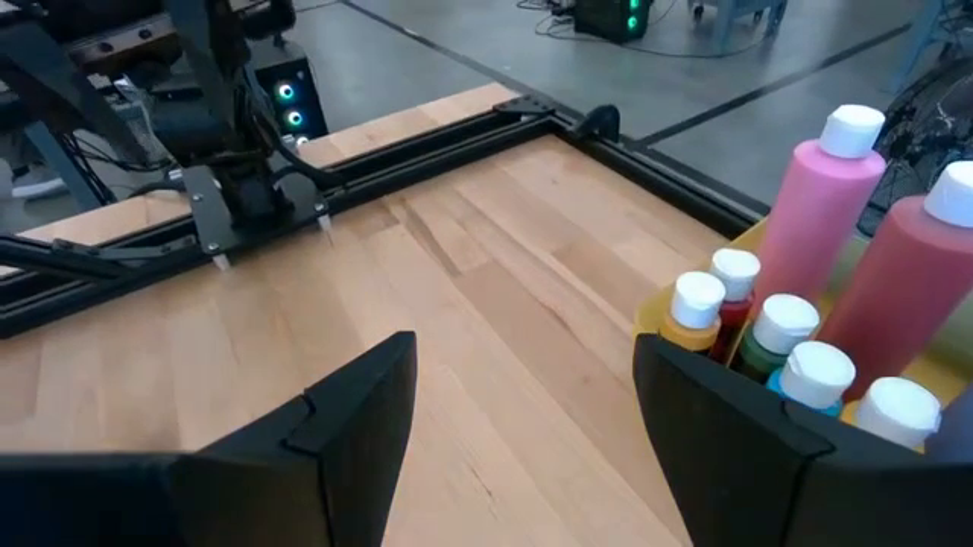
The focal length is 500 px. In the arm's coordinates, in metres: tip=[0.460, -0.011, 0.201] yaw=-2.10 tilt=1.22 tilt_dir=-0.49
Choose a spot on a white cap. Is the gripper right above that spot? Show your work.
White cap: at (897, 417)
Spot straight below the gripper: below the image
Error right in the image: about 0.160 m
Error up in the image: about 0.051 m
Image right, in the arm's axes = (cos(yaw), sin(yaw)) = (cos(-2.10), sin(-2.10)) = (-0.505, -0.863)
Image up, in the arm's axes = (-sin(yaw), cos(yaw)) = (0.863, -0.505)
Move = error right * image right + error up * image up = 0.160 * (-0.505, -0.863) + 0.051 * (0.863, -0.505) = (-0.037, -0.164) m
New position = tip + move = (0.460, -0.011) + (-0.037, -0.164) = (0.423, -0.175) m
Distance to move = sqrt((-0.037)^2 + (-0.164)^2) = 0.168 m
Lined up (within 0.02 m)? 0.168 >= 0.02, so no
